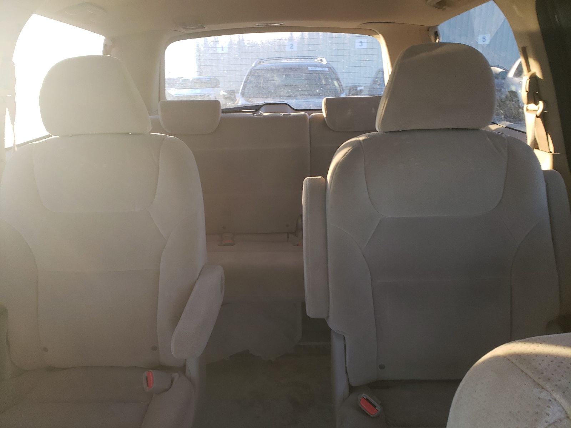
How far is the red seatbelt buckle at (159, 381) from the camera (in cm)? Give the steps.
Edges: (143, 381), (172, 381)
Actual span ≈ 6.6 cm
Apparent span = 172 − 143 = 29 px
Focal length ≈ 430 px
Depth = focal length × actual span ÷ apparent span = 430 × 6.6 ÷ 29 = 97.9 cm
